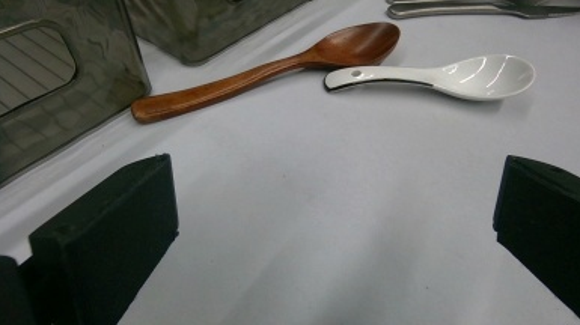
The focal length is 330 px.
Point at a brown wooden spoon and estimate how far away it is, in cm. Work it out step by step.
Location: (357, 45)
Edges: (132, 105), (398, 36)
Size in pixels = √((398 − 132)² + (105 − 36)²) = 275 px
Physical size ≈ 17.7 cm
Distance from the camera = focal length × physical size / size in pixels = 330 × 17.7 / 275 = 21.2 cm
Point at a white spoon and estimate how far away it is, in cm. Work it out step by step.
Location: (493, 77)
Edges: (326, 77), (534, 77)
Size in pixels = 534 − 326 = 208 px
Physical size ≈ 13.1 cm
Distance from the camera = focal length × physical size / size in pixels = 330 × 13.1 / 208 = 20.8 cm
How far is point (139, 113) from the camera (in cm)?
17.5
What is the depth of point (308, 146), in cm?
17.9
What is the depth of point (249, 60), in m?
0.225
